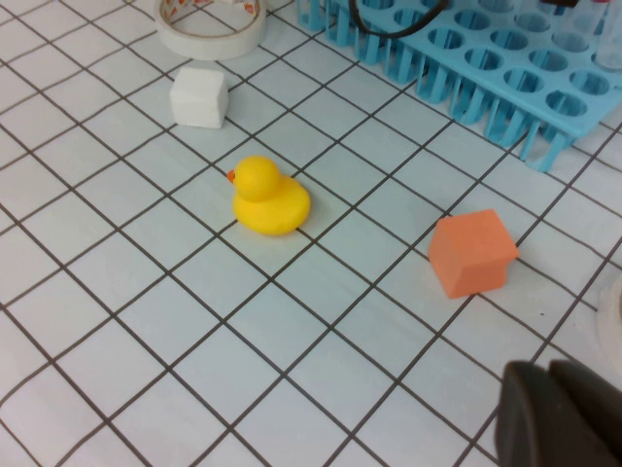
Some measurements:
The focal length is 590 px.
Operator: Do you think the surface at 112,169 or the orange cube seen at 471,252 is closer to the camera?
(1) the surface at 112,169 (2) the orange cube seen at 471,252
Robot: 2
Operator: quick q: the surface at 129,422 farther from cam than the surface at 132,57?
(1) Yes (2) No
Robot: 2
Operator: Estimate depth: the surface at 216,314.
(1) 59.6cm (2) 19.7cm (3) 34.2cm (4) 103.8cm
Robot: 3
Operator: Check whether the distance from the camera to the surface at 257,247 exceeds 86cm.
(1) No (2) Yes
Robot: 1
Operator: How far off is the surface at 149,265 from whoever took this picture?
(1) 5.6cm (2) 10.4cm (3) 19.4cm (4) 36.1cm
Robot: 4
